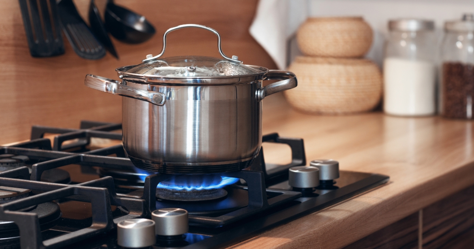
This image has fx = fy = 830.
The estimate for the length of the burner cap at pixel 190,194 is 0.3 ft.
Width-wise, the glass jar at pixel 410,68 comes in at 0.4 ft.
The span of the wicker basket at pixel 335,85 along its longest direction is 0.7 ft.
Between the burner cap at pixel 190,194 and the jar lid at pixel 410,24, the one more in the foreground is the burner cap.
